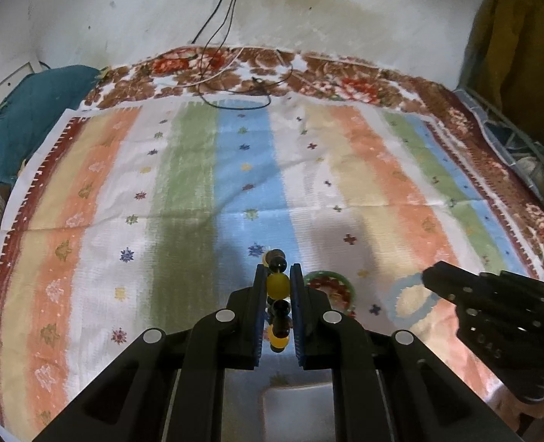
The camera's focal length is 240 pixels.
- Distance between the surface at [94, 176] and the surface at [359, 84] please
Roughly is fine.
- 86 centimeters
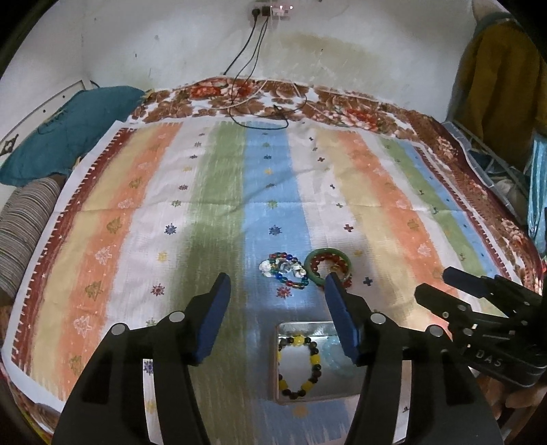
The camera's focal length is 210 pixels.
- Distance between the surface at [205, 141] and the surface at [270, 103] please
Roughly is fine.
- 37 centimeters
